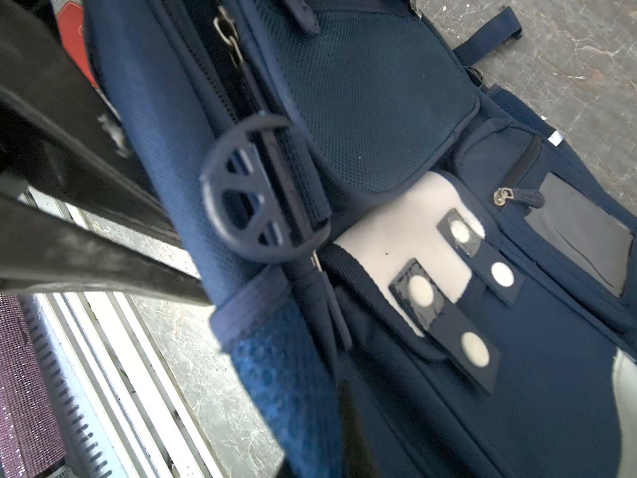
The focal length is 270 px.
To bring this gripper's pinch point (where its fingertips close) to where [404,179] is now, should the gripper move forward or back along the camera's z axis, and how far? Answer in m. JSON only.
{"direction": "forward", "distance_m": 0.042}

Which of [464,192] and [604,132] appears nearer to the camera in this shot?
[464,192]

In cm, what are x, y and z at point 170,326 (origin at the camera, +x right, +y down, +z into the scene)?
(-16.7, 9.3, 31.1)

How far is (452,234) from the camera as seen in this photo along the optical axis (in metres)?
0.154

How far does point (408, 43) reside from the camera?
19.3 centimetres

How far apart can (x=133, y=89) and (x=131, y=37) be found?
1.3cm

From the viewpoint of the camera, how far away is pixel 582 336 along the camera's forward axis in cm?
16.5

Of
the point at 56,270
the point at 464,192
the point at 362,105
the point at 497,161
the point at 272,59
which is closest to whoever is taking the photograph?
the point at 56,270

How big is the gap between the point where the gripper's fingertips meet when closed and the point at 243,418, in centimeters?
25.7

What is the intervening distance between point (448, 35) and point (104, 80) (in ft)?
1.177

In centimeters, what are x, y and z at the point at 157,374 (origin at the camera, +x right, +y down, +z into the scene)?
(-18.2, 14.3, 31.0)

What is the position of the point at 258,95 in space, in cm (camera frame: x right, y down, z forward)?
(-2.1, -4.8, 9.6)

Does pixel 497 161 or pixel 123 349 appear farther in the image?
pixel 123 349

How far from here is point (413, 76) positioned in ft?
0.591

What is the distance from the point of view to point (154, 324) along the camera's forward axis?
31.3 centimetres

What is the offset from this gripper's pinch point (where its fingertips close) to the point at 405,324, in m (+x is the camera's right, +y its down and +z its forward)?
(0.035, -0.016, 0.020)

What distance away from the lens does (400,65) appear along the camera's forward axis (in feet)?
0.573

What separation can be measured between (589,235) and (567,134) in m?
0.131

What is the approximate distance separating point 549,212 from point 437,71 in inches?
5.63

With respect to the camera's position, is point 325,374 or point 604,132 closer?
point 325,374

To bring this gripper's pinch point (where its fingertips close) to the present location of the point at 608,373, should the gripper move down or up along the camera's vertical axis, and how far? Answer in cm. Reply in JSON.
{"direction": "down", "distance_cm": 2.6}

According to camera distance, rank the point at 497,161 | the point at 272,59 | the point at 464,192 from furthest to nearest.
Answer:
1. the point at 497,161
2. the point at 464,192
3. the point at 272,59

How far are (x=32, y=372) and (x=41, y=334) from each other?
0.043 metres

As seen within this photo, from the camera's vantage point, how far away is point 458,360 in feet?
0.379

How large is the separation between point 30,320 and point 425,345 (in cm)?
44.0

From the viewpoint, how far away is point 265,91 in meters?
0.097

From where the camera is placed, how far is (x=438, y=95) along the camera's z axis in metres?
0.191
